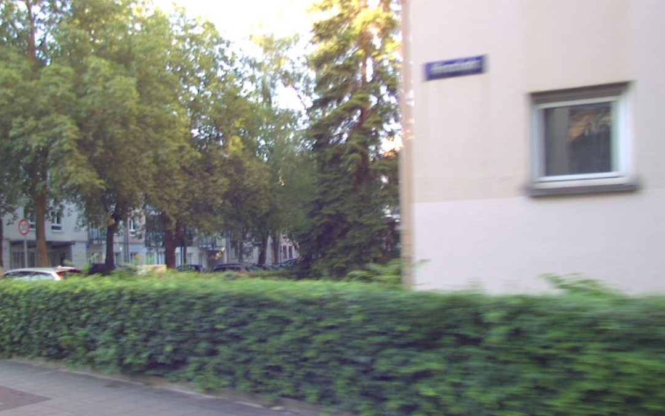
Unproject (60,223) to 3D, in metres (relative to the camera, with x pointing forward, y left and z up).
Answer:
(43.51, 20.23, -0.97)

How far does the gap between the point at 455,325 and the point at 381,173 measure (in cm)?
1994

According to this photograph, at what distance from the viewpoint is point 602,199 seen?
683 cm

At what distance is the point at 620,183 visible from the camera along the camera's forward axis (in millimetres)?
6957

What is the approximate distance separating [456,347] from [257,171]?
22.3 meters

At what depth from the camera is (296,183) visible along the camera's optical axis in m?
34.4

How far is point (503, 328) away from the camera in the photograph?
15.0ft

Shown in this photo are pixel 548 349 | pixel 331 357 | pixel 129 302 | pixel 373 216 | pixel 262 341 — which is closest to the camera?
pixel 548 349

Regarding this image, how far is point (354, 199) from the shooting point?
25.4 m

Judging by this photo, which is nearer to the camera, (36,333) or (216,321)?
(216,321)

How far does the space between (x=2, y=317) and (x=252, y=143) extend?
900 inches

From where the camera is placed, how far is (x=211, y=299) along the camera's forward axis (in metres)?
6.30

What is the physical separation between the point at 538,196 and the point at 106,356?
5.21m

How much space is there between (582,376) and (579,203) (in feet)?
9.47

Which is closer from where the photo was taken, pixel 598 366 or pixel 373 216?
pixel 598 366

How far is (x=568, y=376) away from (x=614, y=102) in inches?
144

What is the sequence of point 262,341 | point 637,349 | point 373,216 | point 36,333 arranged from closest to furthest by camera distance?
point 637,349 < point 262,341 < point 36,333 < point 373,216

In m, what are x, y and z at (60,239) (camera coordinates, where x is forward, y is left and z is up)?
(43.08, 20.08, -2.10)

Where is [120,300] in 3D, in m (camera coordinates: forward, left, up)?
(7.02, 2.53, -1.07)

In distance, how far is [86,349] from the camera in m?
7.53

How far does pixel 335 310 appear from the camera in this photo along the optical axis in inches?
212

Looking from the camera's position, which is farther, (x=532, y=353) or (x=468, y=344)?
(x=468, y=344)

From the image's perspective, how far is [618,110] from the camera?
813 cm
